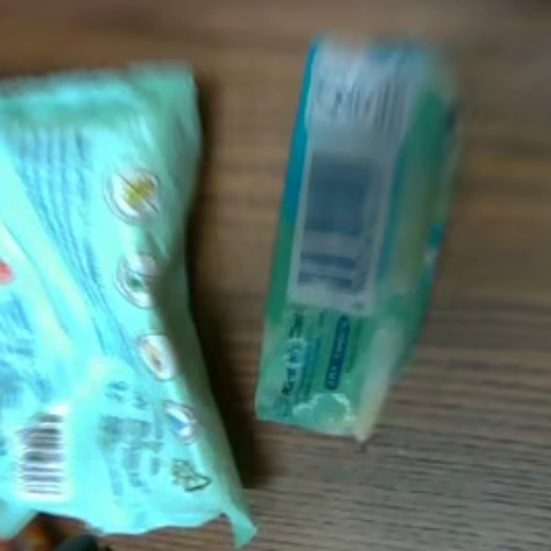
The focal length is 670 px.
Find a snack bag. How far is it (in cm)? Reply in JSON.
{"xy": [48, 164], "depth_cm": 15.1}
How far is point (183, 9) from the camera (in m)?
0.169
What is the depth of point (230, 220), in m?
0.181
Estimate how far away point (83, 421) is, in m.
0.181
